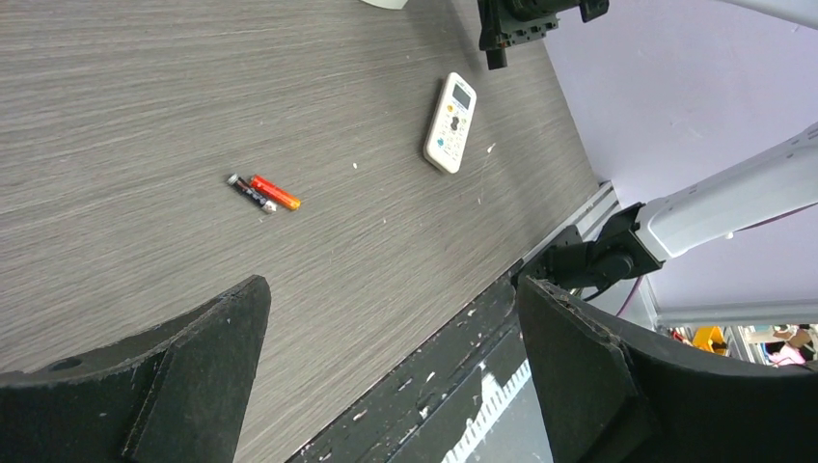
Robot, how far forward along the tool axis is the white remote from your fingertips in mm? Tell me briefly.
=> Close to 294 millimetres.
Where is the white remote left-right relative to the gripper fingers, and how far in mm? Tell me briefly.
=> 44 millimetres to the right or so.
